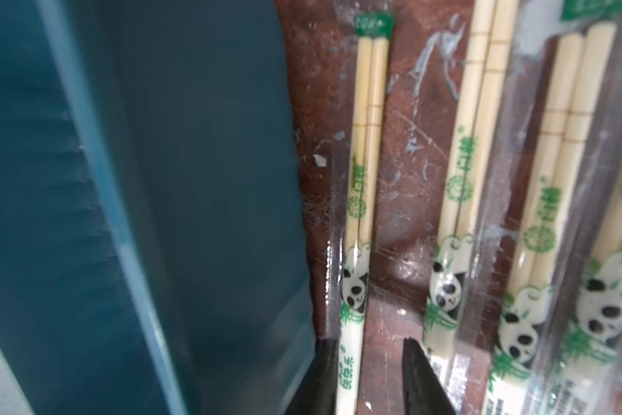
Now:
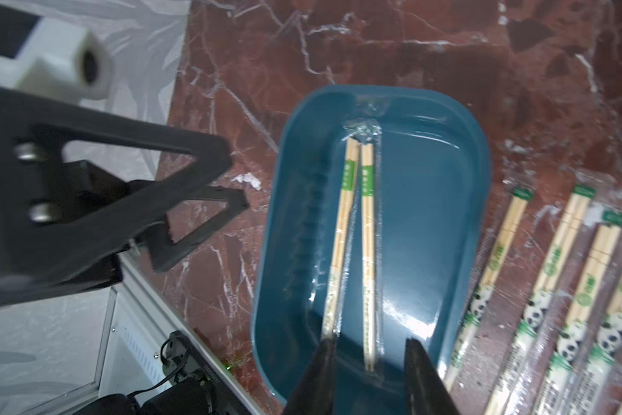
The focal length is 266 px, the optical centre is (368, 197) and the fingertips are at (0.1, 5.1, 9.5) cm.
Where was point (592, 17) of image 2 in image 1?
out of view
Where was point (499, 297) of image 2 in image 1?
[386, 263]
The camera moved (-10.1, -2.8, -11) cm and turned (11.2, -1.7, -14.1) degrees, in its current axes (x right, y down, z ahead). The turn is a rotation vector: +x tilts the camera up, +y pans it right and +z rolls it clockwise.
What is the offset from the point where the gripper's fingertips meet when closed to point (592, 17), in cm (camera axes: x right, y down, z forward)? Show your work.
Match in image 1: out of view, so can't triangulate
Depth by eye ≈ 18.2 cm
Right of the camera ≈ 15.4 cm
Down from the camera ≈ -11.5 cm
Offset = (right, down, depth) − fingertips = (15.4, -11.5, 18.2) − (0.1, 5.1, 9.5) = (15.3, -16.6, 8.7) cm
Would closing now pinch that exact spot? no
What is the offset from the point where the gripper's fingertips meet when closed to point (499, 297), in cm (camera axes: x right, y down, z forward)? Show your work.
Match in image 1: (386, 263)
Lens distortion: small
Without the rotation = (386, 263) rotated by (-11.2, 1.7, 14.1) degrees = (371, 325)
Shift in x = 371 − 499 = -128 px
Pixels from centre = 371 − 368 = 3 px
Depth = (focal length × move right − pixels from centre × move ahead) ÷ shift = (266 × (-10.1) − 3 × (-11)) ÷ (-128) = (-2686.6 − (-33)) ÷ (-128) = -2653.6 ÷ (-128) = 20.7 cm
Right of the camera ≈ 10.3 cm
Down from the camera ≈ 7.3 cm
Offset = (right, down, depth) − fingertips = (10.3, 7.3, 20.7) − (0.1, 5.1, 9.5) = (10.2, 2.2, 11.2) cm
Would closing now pinch that exact spot? no
